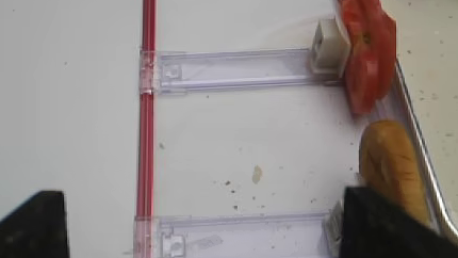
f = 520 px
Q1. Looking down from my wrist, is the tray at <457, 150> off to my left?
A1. no

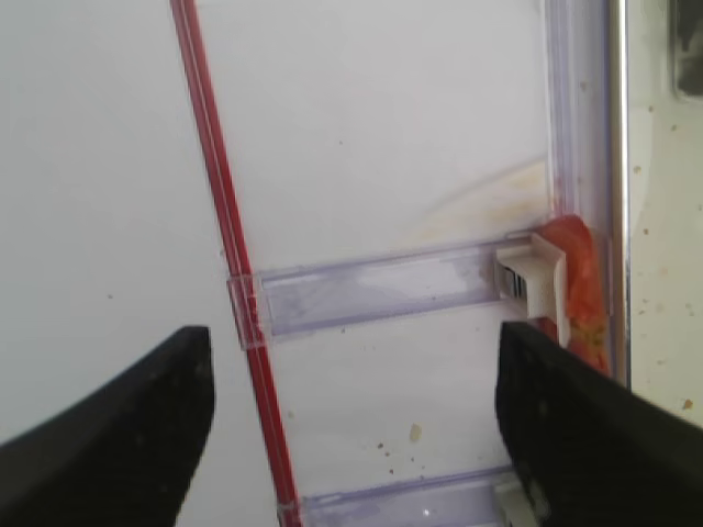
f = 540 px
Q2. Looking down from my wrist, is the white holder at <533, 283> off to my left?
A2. no

